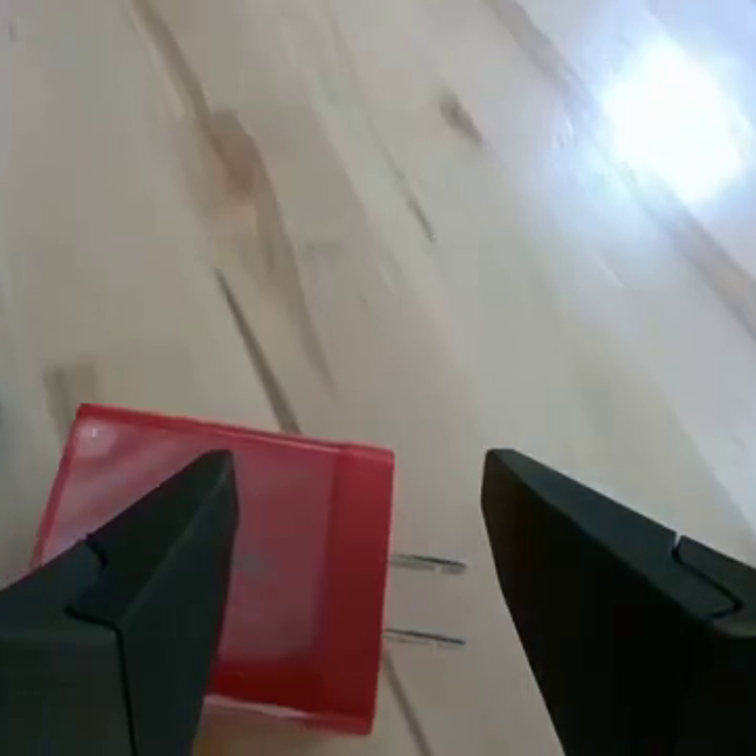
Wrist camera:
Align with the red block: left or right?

left

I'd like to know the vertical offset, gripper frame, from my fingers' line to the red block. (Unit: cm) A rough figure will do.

1cm down

